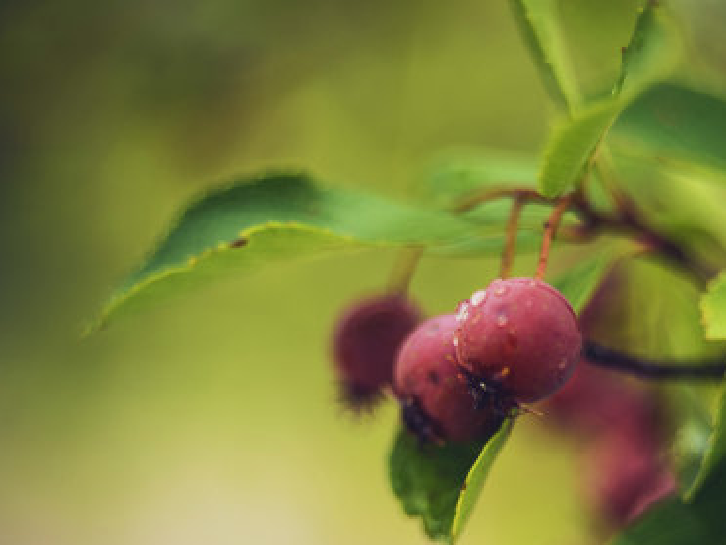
- Tell me the distance between the camera and the green leaf at pixel (x=276, y=233). Give it in m.
- Somewhere near 0.135 meters.
- Now find how far pixel (x=520, y=292) is from the green leaf at pixel (x=276, y=233). Give it in m.
- My estimate is 0.026 meters.
- Now find how far pixel (x=423, y=465) is from pixel (x=601, y=28). Give it in m.
- It comes to 0.081 meters.
- Ranking pixel (x=423, y=465) and pixel (x=601, y=28) by distance from the camera, which comes out farther?
- Pixel (x=601, y=28) is deeper.
- Need depth of pixel (x=520, y=292) from the camera. Give it in m.
- Its depth is about 0.129 meters.
- Depth to pixel (x=557, y=355), please. Give it in m.
- It's 0.130 meters away.
